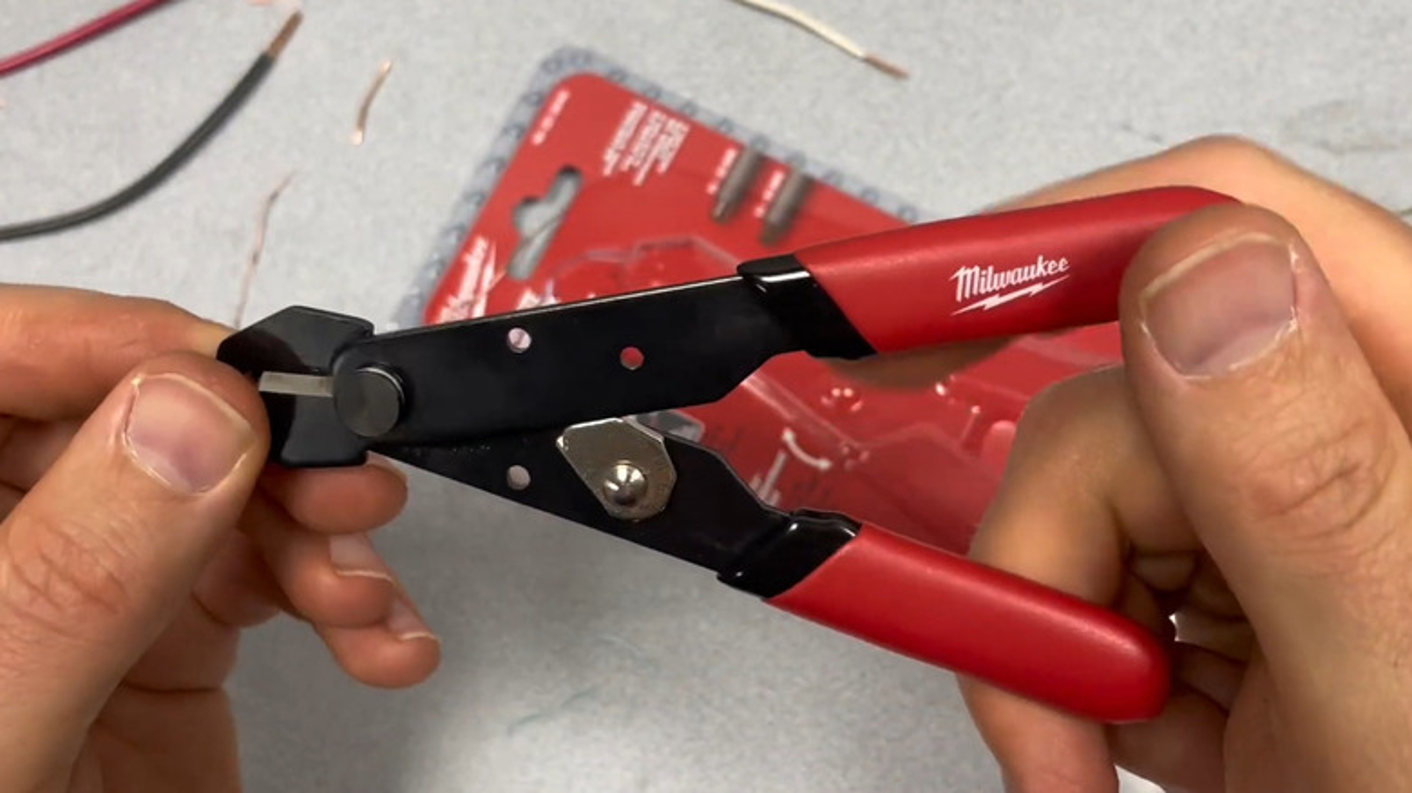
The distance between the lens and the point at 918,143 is 40.4 cm.
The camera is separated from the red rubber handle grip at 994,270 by 26.6 cm.
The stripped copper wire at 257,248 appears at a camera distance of 40.1 cm.
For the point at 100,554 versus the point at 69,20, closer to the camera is the point at 100,554.
